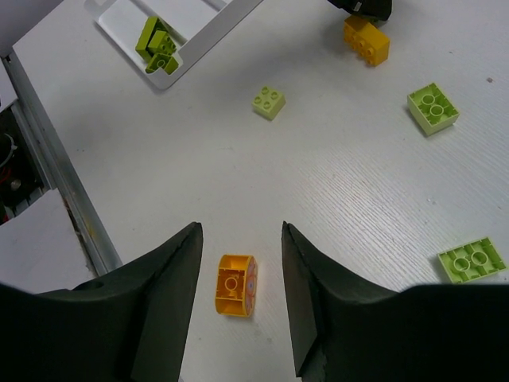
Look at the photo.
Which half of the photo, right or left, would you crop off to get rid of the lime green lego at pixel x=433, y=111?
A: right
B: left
A
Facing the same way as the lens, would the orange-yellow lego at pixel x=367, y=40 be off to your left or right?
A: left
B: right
B
